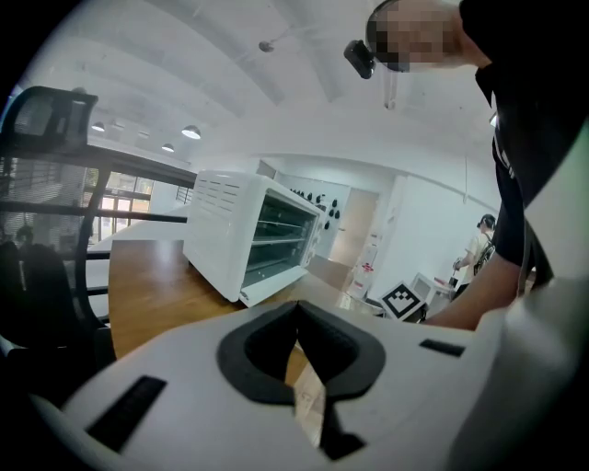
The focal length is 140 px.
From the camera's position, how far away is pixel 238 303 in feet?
0.944

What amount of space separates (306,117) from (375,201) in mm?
2887

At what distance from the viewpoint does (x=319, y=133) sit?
7.559 feet

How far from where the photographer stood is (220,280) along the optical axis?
0.834ft

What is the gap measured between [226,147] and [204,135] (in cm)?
209.8

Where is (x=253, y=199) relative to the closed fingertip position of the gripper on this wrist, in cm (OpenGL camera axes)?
(-7.6, 11.1, -10.9)

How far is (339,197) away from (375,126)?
2.328 metres

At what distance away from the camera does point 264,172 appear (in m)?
4.157

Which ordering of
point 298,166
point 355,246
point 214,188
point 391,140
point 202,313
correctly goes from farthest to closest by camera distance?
point 298,166
point 355,246
point 391,140
point 214,188
point 202,313

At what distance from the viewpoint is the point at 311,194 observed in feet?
14.593

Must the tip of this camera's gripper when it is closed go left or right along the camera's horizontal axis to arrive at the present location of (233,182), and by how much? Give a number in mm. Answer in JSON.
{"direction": "left", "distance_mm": 123}

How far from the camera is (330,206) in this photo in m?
4.165

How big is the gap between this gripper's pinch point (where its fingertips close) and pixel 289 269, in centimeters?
38.4

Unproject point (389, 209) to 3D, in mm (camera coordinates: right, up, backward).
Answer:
(2447, 640, -3146)

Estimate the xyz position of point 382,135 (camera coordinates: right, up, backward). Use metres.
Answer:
(1.465, 1.653, -1.805)

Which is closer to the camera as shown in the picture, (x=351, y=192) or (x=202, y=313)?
(x=202, y=313)

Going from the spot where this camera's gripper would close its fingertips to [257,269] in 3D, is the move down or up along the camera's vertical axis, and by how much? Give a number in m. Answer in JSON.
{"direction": "down", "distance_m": 0.060}

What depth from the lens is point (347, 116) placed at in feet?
6.717

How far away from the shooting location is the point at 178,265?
1.064ft

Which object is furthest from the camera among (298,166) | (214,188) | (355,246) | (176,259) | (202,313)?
(298,166)

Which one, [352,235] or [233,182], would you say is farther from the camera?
[352,235]

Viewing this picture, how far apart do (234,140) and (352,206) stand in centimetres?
404.0

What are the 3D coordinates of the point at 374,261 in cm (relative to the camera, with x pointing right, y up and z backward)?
(170.8, -60.0, -272.5)

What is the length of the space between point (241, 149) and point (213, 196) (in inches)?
154.64

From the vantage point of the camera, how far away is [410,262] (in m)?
1.708

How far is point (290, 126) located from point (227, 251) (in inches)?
132.38

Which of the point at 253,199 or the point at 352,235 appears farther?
the point at 352,235
